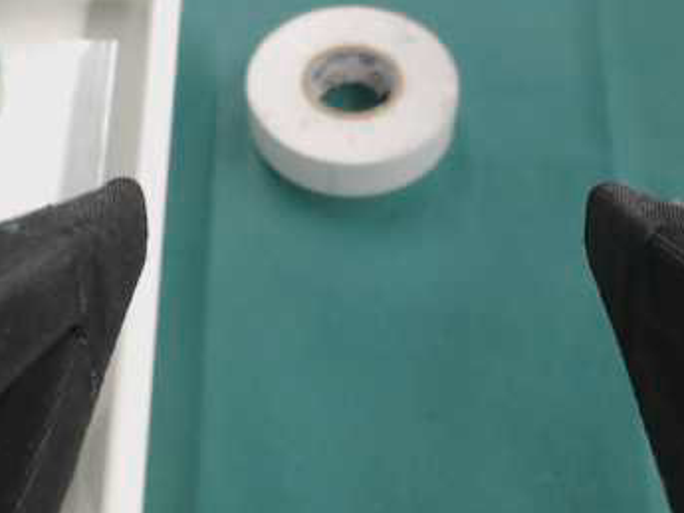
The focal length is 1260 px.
Which is nearer to the camera, would you say: the point at (78, 335) or the point at (221, 307)? Answer in JSON. -> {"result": "point at (78, 335)"}
which one is more distant the point at (286, 40) or the point at (498, 468)
Answer in JSON. -> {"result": "point at (286, 40)"}
So how far is the point at (498, 468) from the point at (659, 161) (cm)? Roughly is fine. Answer in JSON. -> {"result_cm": 14}
